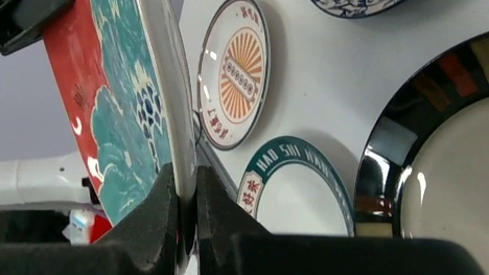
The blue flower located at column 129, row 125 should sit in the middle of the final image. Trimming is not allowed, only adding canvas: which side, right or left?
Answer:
left
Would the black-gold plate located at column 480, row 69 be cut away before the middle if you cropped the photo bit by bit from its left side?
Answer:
no
